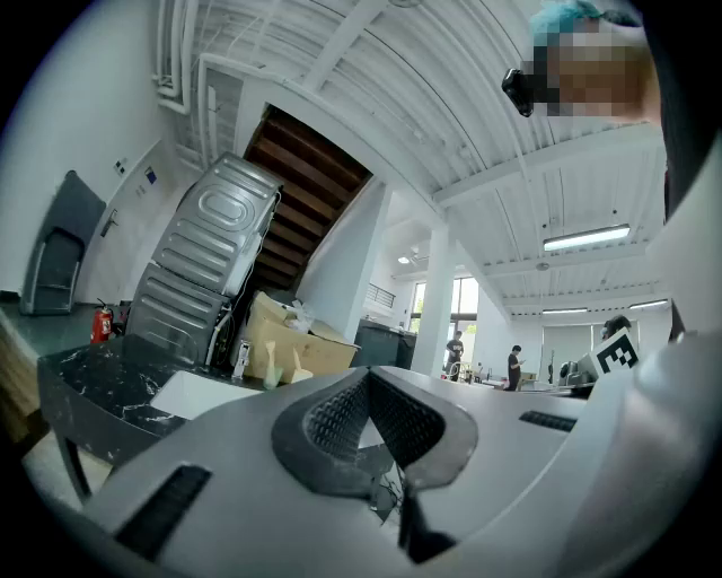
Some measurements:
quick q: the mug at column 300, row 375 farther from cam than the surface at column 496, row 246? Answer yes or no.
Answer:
No.
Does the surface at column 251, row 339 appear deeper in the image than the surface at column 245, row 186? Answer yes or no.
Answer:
No.
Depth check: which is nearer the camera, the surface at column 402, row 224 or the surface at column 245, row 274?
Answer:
The surface at column 245, row 274.
